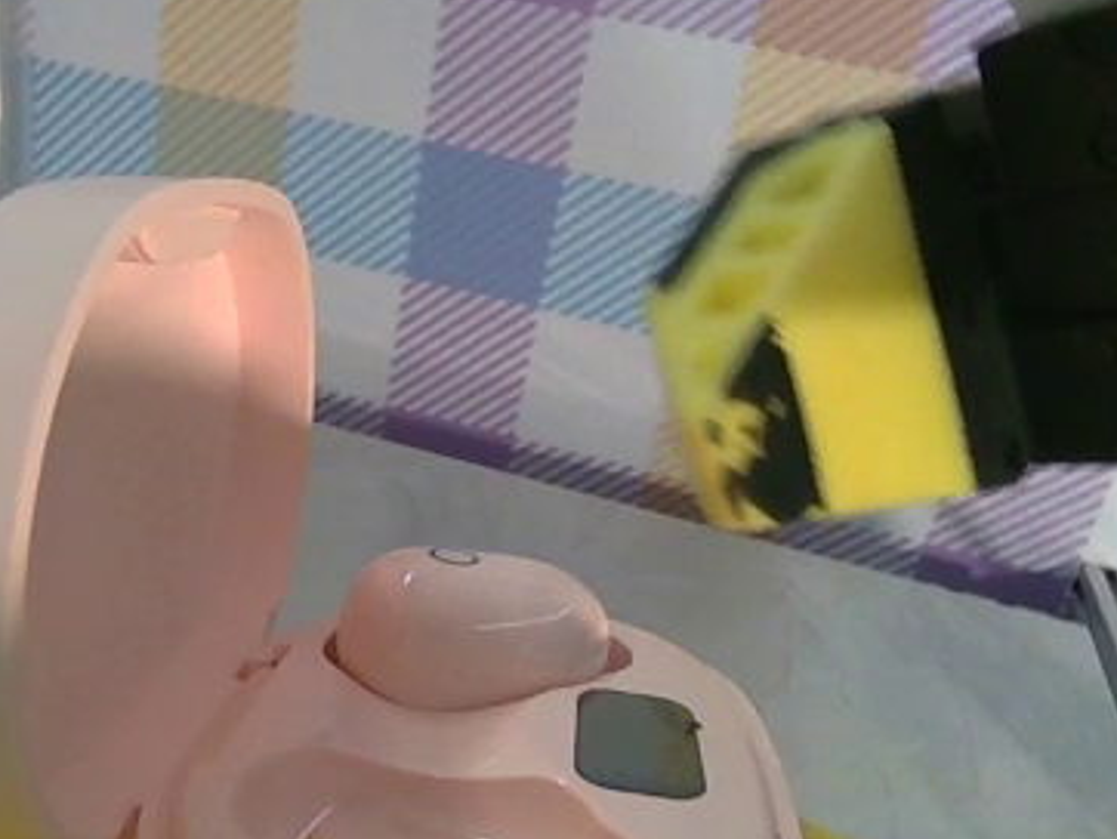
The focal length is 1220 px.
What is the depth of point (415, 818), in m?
0.07
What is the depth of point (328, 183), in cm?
75.7
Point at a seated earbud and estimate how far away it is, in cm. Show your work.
Location: (445, 630)
Opposite edges: (339, 619), (610, 646)
Size in pixels = √((610 - 339)² + (646 - 619)²) = 272 px
Real size ≈ 2.0 cm
Depth = focal length × real size / size in pixels = 1220 × 2.0 / 272 = 9.0 cm
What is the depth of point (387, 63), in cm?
71.8
